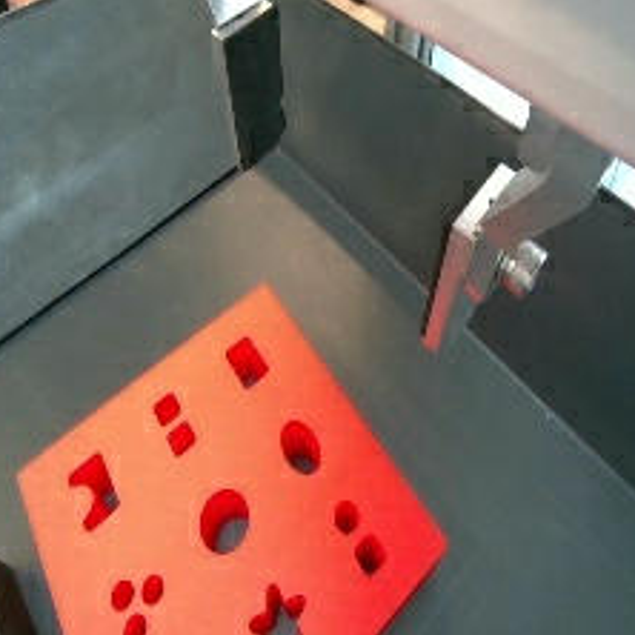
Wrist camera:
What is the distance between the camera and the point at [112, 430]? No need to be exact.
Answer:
35 centimeters
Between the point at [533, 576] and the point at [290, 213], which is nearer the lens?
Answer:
the point at [533, 576]
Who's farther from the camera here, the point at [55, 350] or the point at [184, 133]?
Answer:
the point at [184, 133]
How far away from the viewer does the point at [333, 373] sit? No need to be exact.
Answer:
43 centimeters
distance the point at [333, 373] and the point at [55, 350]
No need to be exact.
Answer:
28 centimeters
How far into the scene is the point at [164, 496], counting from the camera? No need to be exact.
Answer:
33 centimeters
